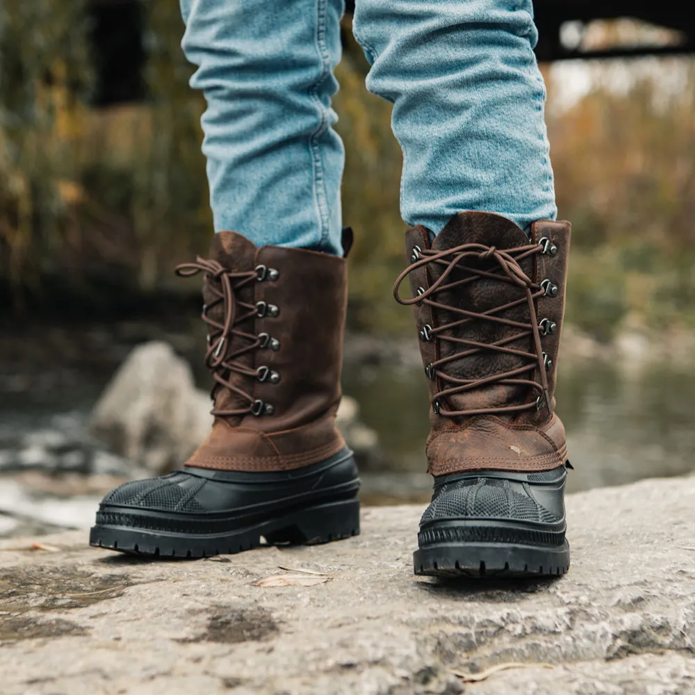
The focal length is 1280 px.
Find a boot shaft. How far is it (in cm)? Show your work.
Pixel: (489, 315)
Endpoints: (483, 213), (493, 415)
Span in the image = √((493 − 483)² + (415 − 213)²) = 202 px
Actual span ≈ 15.6 cm
Depth = focal length × actual span / span in the image = 1280 × 15.6 / 202 = 98.9 cm
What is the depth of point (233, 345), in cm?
111.2
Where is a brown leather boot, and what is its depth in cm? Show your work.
Pixel: (491, 395)
Endpoints: (486, 215), (497, 573)
Span in the image = √((497 − 486)² + (573 − 215)²) = 358 px
Actual span ≈ 27.5 cm
Depth = focal length × actual span / span in the image = 1280 × 27.5 / 358 = 98.3 cm
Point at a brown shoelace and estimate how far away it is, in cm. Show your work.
Pixel: (491, 315)
Endpoints: (461, 244), (506, 411)
Span in the image = √((506 − 461)² + (411 − 244)²) = 173 px
Actual span ≈ 13.2 cm
Depth = focal length × actual span / span in the image = 1280 × 13.2 / 173 = 97.7 cm
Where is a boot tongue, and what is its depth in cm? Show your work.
Pixel: (482, 304)
Endpoints: (478, 212), (486, 406)
Span in the image = √((486 − 478)² + (406 − 212)²) = 194 px
Actual span ≈ 15.0 cm
Depth = focal length × actual span / span in the image = 1280 × 15.0 / 194 = 99.0 cm
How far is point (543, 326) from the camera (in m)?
0.993
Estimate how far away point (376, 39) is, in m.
0.993
